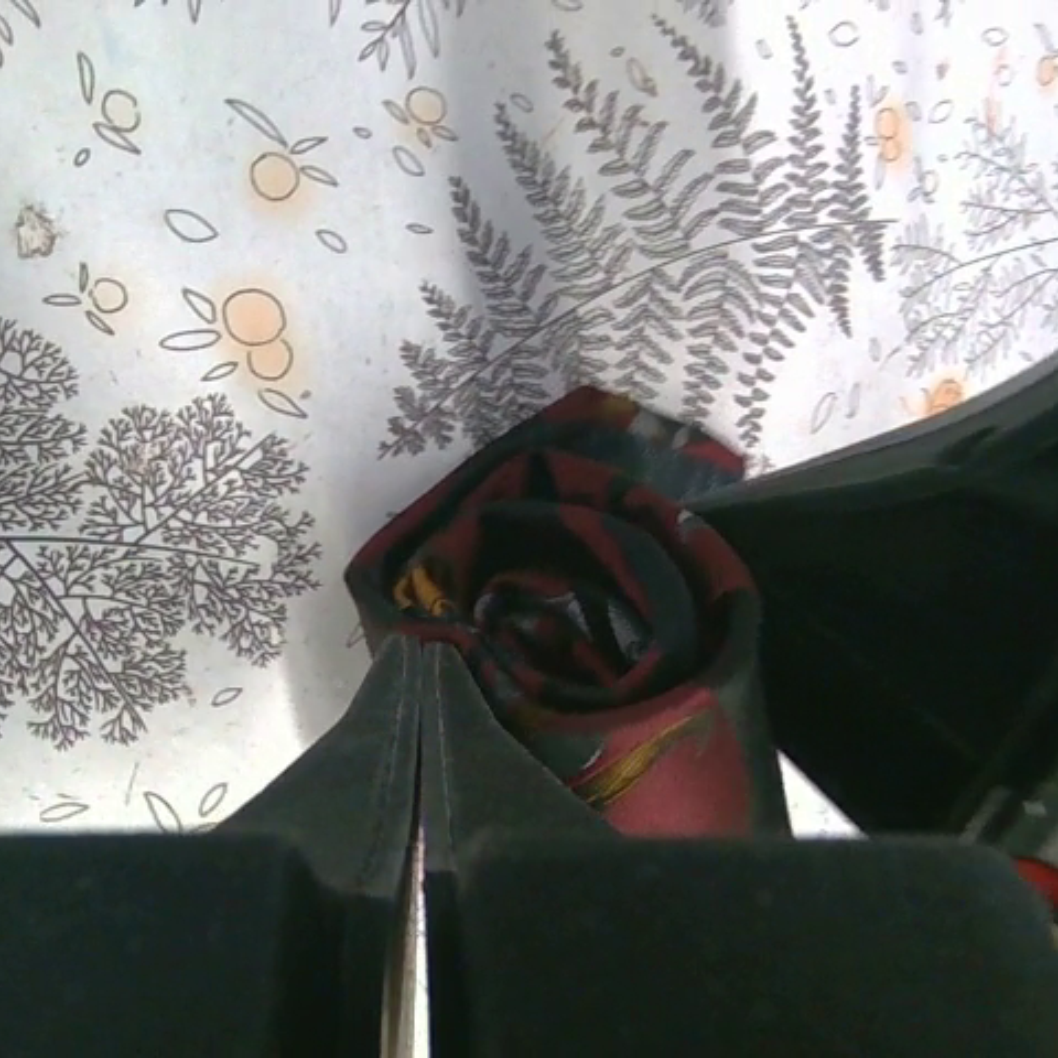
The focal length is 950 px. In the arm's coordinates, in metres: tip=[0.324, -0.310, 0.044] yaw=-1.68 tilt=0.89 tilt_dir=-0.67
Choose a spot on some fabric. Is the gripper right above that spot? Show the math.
Fabric: pixel (549, 567)
Where the gripper would land: (358, 628)
Offset right in the picture ~ 0.024 m
Offset up in the picture ~ 0.013 m
Picture right, in the arm's axes = (cos(yaw), sin(yaw)) = (cos(-1.68), sin(-1.68)) = (-0.109, -0.994)
Picture up, in the arm's axes = (-sin(yaw), cos(yaw)) = (0.994, -0.109)
Move = offset right * picture right + offset up * picture up = 0.024 * (-0.109, -0.994) + 0.013 * (0.994, -0.109) = (0.010, -0.025) m
New position = tip + move = (0.324, -0.310) + (0.010, -0.025) = (0.334, -0.335) m
Distance to move = sqrt(0.010**2 + (-0.025)**2) = 0.027 m
Lined up (within 0.02 m)? 0.027 >= 0.02, so no
